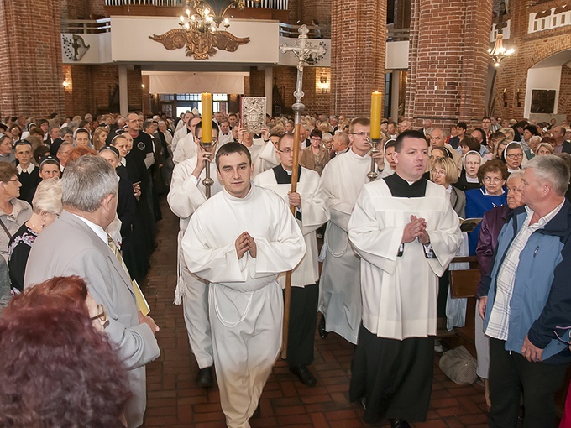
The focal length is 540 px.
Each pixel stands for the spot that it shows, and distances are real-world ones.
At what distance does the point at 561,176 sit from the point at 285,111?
2263cm

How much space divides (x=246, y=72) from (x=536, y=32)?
37.9 ft

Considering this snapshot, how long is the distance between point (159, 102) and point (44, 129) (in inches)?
585

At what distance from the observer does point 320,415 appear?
4.12 meters

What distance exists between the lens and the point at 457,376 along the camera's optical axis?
4.65 meters

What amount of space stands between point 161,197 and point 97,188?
11.3m

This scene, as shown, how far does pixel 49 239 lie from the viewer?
2.43 metres

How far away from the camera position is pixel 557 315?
10.0ft

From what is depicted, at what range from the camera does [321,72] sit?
80.8 feet

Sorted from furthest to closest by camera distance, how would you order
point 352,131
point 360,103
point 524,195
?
point 360,103, point 352,131, point 524,195

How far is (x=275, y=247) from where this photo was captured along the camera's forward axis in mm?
3691

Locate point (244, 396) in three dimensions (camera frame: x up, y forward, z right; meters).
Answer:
(-1.27, 3.74, -0.28)

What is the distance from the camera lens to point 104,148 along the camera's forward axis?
589 centimetres

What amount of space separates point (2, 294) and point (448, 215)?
10.1ft

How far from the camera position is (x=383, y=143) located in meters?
7.31

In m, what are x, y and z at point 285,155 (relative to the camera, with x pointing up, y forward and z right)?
(0.53, 4.89, 0.00)

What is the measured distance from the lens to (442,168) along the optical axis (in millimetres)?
5365

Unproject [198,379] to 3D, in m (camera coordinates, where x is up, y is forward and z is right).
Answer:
(-1.42, 4.61, -0.75)

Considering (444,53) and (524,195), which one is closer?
(524,195)

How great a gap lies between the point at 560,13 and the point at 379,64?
741 centimetres

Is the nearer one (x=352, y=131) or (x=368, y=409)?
(x=368, y=409)

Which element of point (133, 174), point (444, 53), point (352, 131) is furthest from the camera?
point (444, 53)

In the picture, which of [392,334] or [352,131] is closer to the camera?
[392,334]
